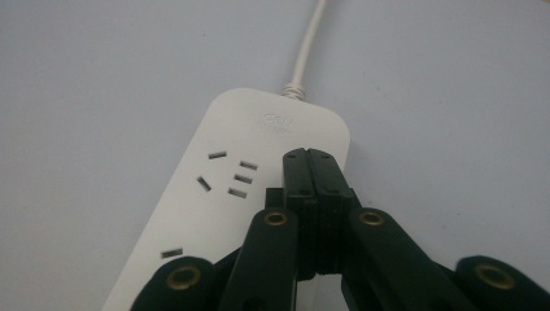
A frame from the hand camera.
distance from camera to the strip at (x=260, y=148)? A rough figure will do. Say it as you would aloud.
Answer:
thirteen centimetres
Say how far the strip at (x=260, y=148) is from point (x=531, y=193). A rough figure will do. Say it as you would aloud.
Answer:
fifteen centimetres
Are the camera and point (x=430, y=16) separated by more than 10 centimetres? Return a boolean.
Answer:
true
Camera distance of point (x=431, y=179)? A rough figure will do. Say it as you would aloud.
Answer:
sixteen centimetres
